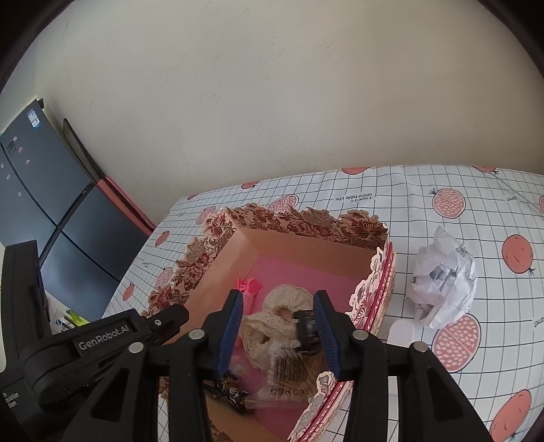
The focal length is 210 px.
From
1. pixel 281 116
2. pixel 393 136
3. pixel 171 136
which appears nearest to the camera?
pixel 393 136

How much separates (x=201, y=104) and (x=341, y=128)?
383 millimetres

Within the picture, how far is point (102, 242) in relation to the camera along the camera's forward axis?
1075 mm

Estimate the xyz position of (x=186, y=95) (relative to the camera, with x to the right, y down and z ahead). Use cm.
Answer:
(-25.4, -41.3, 45.3)

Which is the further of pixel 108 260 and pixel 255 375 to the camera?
pixel 108 260

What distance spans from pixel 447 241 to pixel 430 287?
0.156 feet

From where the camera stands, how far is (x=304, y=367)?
0.180 meters

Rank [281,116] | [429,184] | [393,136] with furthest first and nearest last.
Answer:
1. [281,116]
2. [393,136]
3. [429,184]

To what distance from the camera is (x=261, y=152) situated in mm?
545

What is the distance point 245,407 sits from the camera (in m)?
0.181

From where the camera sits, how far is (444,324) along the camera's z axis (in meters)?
0.139

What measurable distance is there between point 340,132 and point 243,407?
518 mm

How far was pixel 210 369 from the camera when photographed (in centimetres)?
5.9

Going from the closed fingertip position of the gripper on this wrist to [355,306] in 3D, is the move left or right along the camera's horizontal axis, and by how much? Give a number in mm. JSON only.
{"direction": "right", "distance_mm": 49}

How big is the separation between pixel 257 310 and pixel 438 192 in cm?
34.7

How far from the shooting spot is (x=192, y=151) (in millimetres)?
641

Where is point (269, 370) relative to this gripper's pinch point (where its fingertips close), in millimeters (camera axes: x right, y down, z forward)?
(-8, 97, 55)

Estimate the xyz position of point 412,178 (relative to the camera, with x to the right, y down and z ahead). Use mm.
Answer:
(249, -113, 311)

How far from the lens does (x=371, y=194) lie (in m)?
0.333

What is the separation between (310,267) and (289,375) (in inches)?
6.04

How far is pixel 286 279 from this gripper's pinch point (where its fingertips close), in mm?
174

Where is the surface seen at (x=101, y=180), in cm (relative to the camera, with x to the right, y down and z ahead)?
(-124.8, -42.6, 106.4)

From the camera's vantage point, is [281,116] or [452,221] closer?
[452,221]

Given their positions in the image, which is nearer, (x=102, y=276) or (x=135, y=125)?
(x=135, y=125)

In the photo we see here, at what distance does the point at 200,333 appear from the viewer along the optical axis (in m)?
0.074

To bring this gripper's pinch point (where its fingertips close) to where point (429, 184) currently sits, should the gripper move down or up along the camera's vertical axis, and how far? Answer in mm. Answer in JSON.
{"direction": "up", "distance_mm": 132}

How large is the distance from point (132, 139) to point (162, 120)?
11.62 inches
